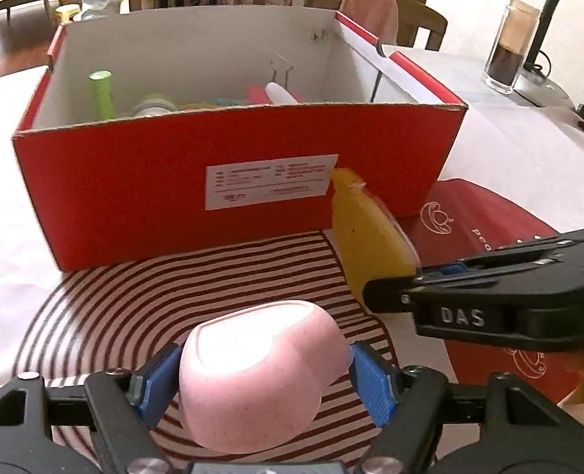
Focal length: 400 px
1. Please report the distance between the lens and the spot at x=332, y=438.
It's roughly 18.9 centimeters from the lens.
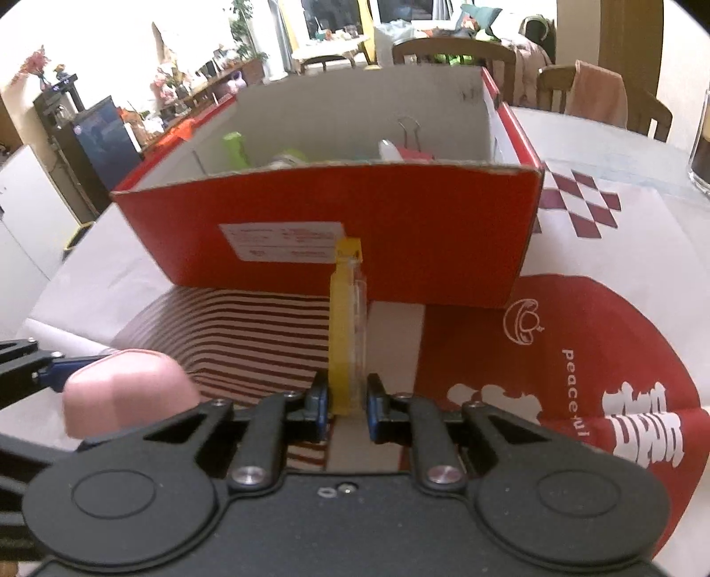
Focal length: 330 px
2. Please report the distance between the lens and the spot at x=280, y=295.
It's roughly 24.3 centimeters from the lens.
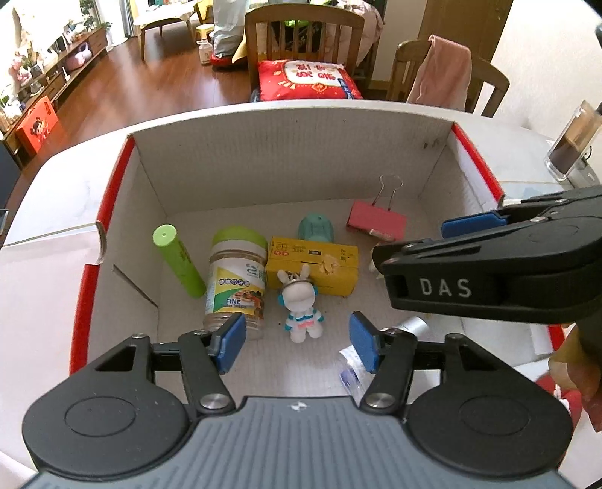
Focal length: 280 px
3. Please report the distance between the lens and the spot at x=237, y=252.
It's roughly 20.0 centimeters from the lens.
